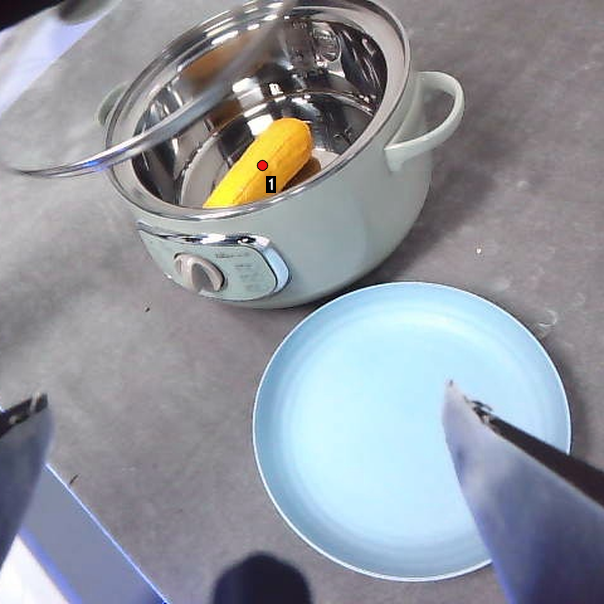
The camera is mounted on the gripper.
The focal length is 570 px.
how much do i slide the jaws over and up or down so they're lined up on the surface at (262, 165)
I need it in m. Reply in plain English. 0.009 meters to the right and 0.009 meters up.
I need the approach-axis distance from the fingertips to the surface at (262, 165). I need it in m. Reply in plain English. Approx. 0.343 meters.
